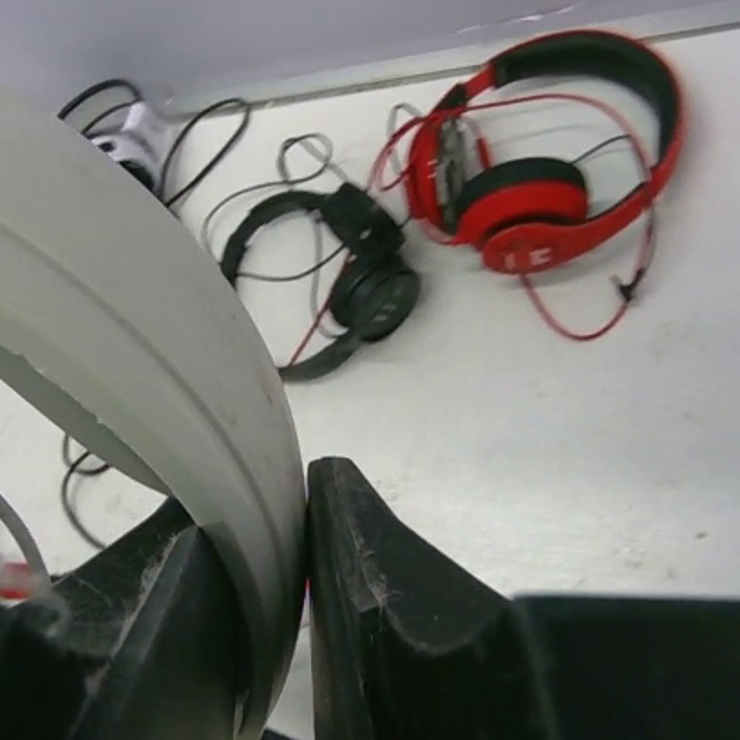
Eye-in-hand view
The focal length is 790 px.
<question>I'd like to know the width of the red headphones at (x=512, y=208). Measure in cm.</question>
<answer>19.0 cm.</answer>
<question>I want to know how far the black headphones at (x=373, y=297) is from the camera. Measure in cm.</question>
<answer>55.8 cm.</answer>
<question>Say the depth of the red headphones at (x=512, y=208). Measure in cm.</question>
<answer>50.6 cm.</answer>
